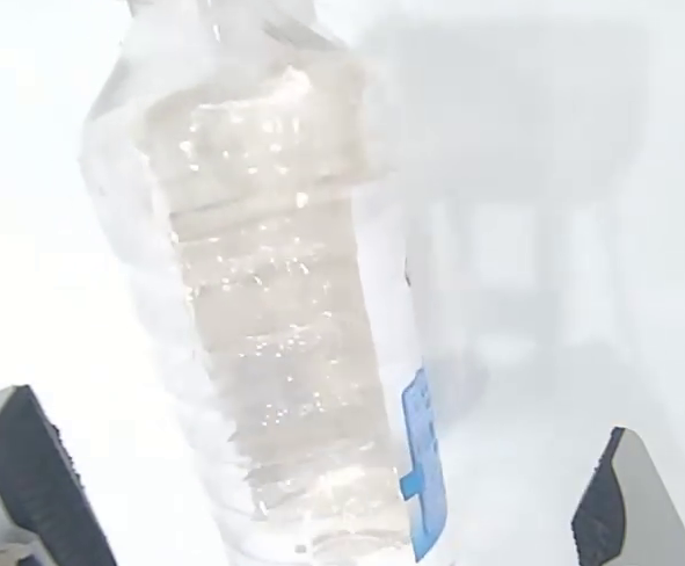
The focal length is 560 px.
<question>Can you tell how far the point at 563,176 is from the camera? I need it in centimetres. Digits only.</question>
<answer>15.3</answer>
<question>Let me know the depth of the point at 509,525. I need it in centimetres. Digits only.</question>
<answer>18.8</answer>
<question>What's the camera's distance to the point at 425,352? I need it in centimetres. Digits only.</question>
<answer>17.2</answer>
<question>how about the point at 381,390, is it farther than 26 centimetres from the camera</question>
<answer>No</answer>
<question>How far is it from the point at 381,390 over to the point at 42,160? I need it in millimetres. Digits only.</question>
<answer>121</answer>
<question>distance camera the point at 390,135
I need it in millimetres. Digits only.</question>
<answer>155</answer>
